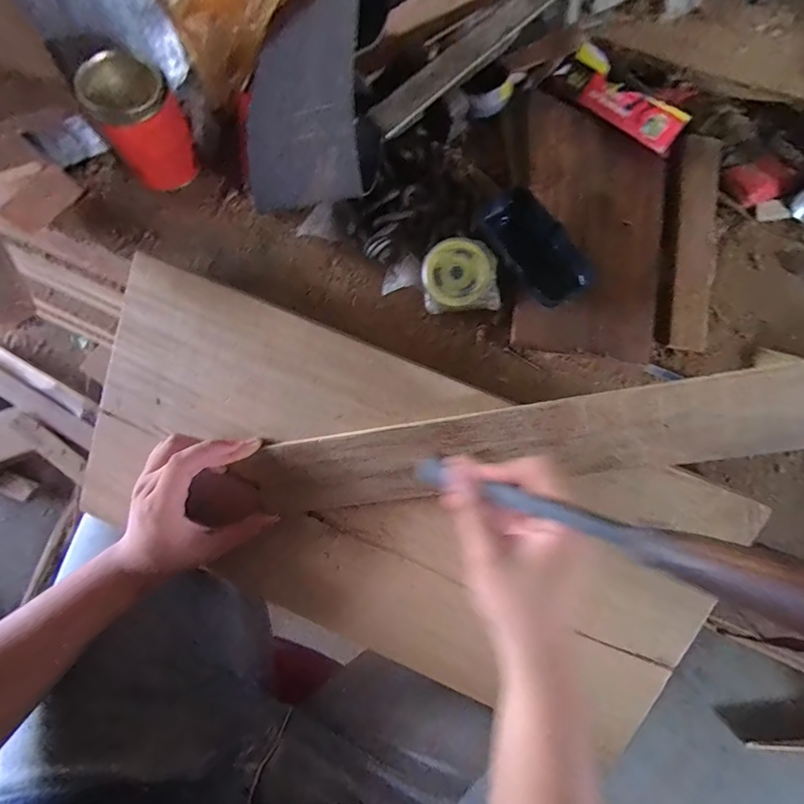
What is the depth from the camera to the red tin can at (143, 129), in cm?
40.7
